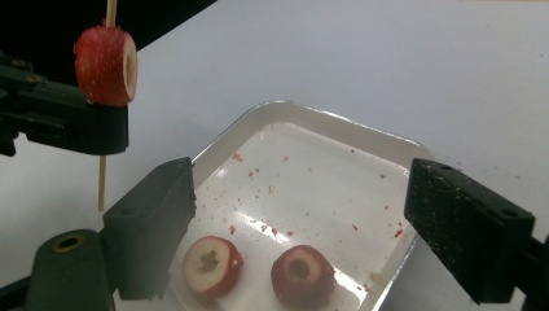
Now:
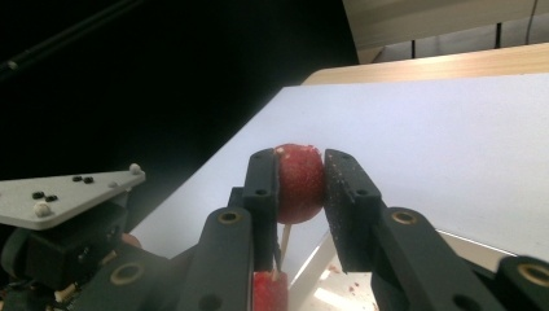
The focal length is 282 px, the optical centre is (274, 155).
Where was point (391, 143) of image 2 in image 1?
[326, 50]
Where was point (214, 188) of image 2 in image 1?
hidden
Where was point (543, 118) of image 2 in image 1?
[469, 38]
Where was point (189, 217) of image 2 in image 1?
hidden
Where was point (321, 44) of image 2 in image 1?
out of view
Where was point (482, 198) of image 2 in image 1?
[396, 102]
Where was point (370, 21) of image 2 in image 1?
out of view
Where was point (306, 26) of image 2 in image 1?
out of view
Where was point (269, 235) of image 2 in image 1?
on the gripper
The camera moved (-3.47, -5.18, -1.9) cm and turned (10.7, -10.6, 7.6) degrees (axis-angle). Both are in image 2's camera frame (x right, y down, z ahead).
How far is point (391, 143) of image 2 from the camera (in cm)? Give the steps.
In image 1: (326, 50)
Lens distortion: small
Corrected for the turn = (326, 50) rotated by (-10.7, 10.6, -7.6) degrees = (367, 94)
Shift in y = 94 - 143 = -49 px
Pixels from centre = 94 - 155 = -61 px
Depth = (focal length * move down - pixels from centre * move ahead) / shift = (282 * (-5.18) - (-61) * (-1.9)) / (-49) = (-1460.76 - 115.9) / (-49) = -1576.66 / (-49) = 32.2 cm
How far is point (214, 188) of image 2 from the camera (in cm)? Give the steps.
In image 1: hidden, so can't triangulate
Depth by eye ~ 43.4 cm
